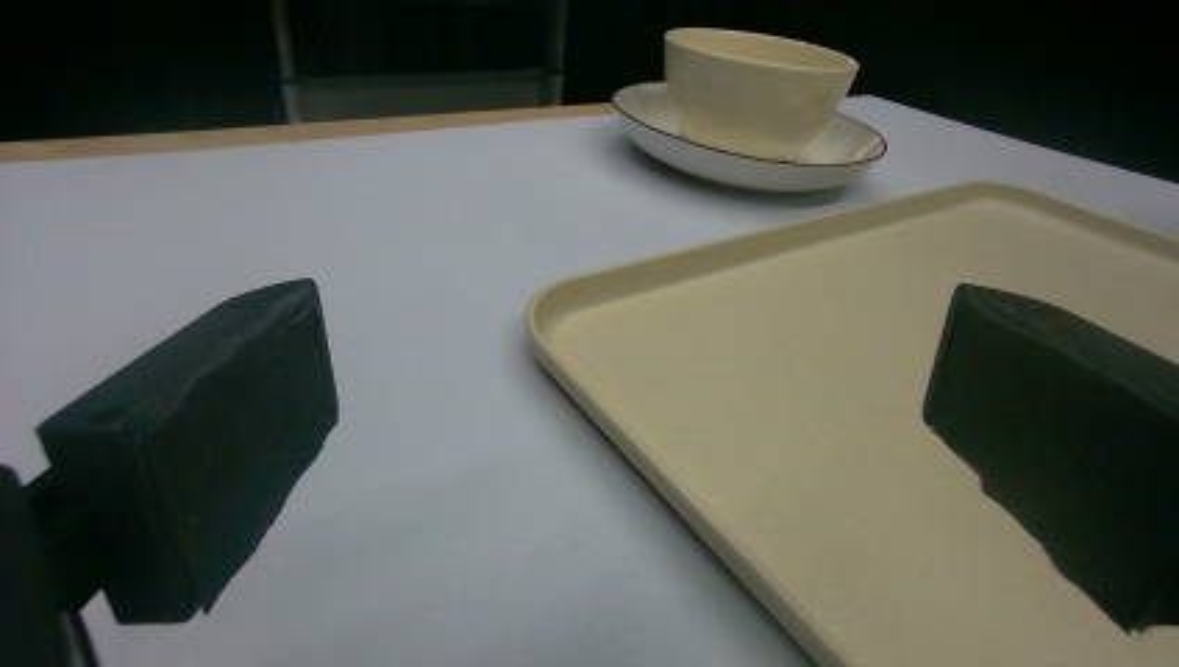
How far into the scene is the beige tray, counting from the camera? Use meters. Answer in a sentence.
The beige tray has a depth from the camera of 0.212 metres.
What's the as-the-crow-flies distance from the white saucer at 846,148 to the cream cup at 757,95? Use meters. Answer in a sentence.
The vector from the white saucer at 846,148 to the cream cup at 757,95 has a length of 0.107 metres.
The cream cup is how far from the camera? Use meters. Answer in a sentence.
In this image, the depth of the cream cup is roughly 0.344 metres.
